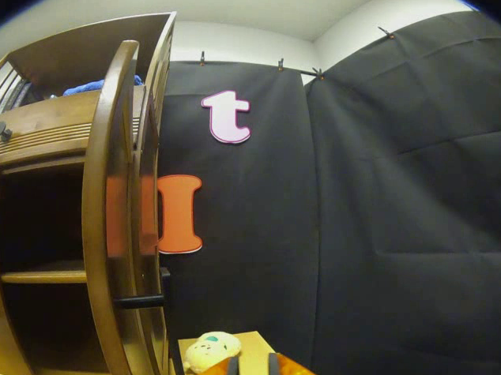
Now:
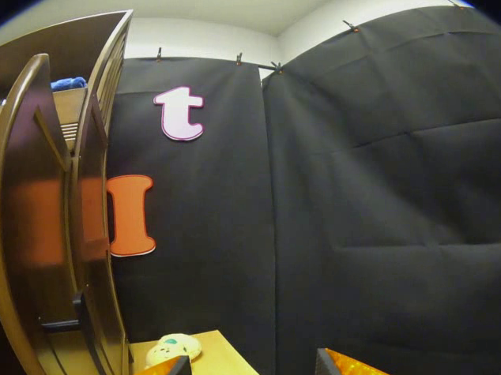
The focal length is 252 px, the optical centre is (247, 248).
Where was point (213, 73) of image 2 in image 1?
[257, 78]
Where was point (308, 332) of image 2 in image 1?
[346, 336]
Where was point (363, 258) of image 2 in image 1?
[405, 264]
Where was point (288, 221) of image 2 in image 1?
[333, 225]
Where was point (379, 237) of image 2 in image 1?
[421, 243]
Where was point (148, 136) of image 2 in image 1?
[196, 138]
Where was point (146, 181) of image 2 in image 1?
[195, 182]
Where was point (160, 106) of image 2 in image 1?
[208, 109]
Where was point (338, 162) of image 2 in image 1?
[383, 168]
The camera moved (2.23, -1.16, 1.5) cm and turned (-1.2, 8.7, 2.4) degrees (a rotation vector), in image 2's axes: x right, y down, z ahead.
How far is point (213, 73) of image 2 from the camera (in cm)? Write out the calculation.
In image 1: (257, 78)
Lens distortion: too large to triangulate
Depth ≈ 82.9 cm
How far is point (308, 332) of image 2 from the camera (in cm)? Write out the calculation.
In image 1: (346, 336)
Lens distortion: too large to triangulate
Depth ≈ 82.7 cm
